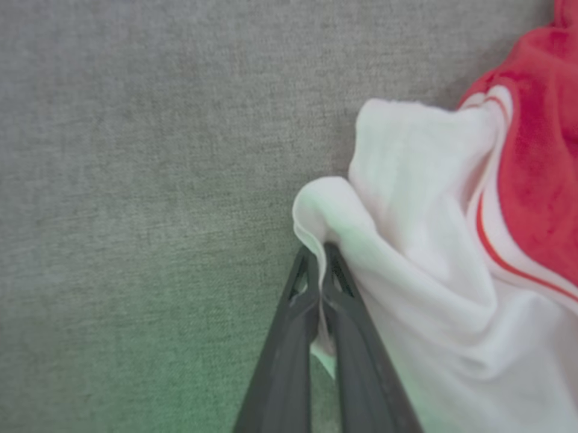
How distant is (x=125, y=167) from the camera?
0.110 metres

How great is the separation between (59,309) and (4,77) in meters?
0.086

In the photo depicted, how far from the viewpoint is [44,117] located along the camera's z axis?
0.361 feet

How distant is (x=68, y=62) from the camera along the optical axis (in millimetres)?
112

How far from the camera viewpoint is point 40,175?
0.108 meters

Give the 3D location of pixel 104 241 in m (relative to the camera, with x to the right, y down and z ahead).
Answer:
(-0.062, 0.008, 0.107)

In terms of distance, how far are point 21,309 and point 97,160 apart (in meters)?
0.054

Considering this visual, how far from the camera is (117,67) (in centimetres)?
11.3

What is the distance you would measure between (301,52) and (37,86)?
9.9cm

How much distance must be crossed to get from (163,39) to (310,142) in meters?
0.069

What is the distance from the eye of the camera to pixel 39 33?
0.113 m

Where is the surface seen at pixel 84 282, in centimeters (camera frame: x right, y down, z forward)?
(-6.8, 2.2, 10.5)

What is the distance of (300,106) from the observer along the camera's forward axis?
0.382ft

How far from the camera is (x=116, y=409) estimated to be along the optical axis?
10.2cm
